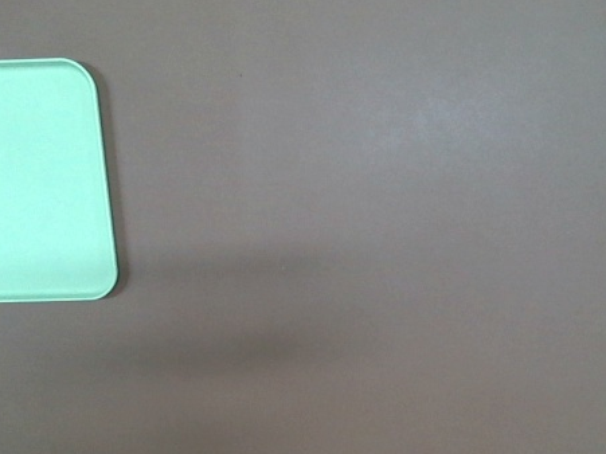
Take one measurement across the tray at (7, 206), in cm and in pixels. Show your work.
Actual size ≈ 26.9 cm
Edge pixels: (3, 61), (9, 302)
Size in pixels = √((9 − 3)² + (302 − 61)²) = 241 px
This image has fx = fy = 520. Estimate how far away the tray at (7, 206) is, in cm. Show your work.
Distance from the camera = focal length × actual size ÷ size in pixels = 520 × 26.9 ÷ 241 = 58.0 cm
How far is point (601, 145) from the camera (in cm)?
56.7
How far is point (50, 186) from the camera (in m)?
0.586
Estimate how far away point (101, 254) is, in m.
0.602
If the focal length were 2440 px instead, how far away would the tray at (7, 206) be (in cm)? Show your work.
Distance from the camera = focal length × actual size ÷ size in pixels = 2440 × 26.9 ÷ 241 = 272.3 cm
